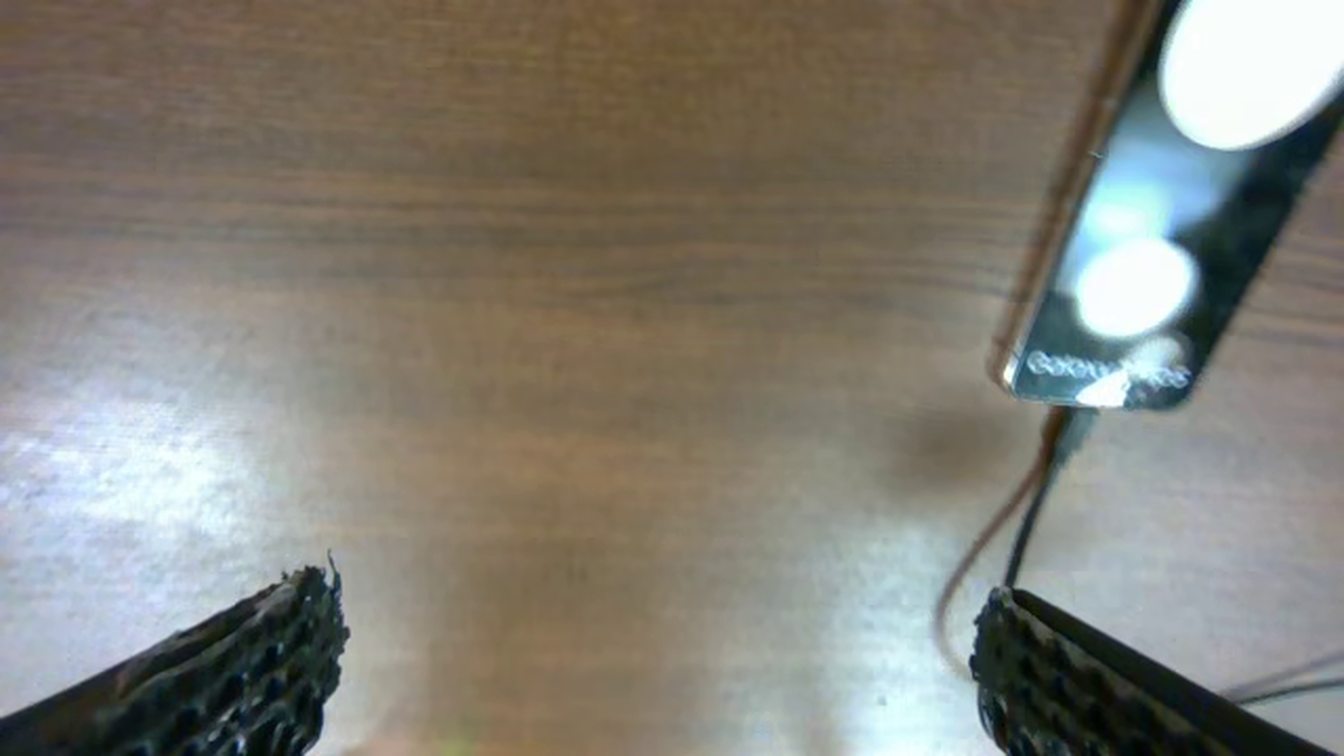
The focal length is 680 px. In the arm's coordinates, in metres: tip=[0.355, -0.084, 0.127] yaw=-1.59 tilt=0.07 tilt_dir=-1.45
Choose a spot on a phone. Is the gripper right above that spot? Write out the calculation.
Phone: pixel (1210, 127)
Spot straight below the gripper: (642, 299)
Offset right in the picture ≈ 0.168 m
Offset up in the picture ≈ 0.055 m
Picture right, in the arm's axes = (cos(yaw), sin(yaw)) = (cos(-1.59), sin(-1.59)) = (-0.019, -1.000)
Picture up, in the arm's axes = (-sin(yaw), cos(yaw)) = (1.000, -0.019)
Move = offset right * picture right + offset up * picture up = 0.168 * (-0.019, -1.000) + 0.055 * (1.000, -0.019) = (0.052, -0.169) m
Goal = tip + move = (0.355, -0.084) + (0.052, -0.169) = (0.407, -0.253) m
Length of the move = sqrt(0.052^2 + (-0.169)^2) = 0.177 m
Lined up (within 0.02 m)? 0.177 >= 0.02, so no
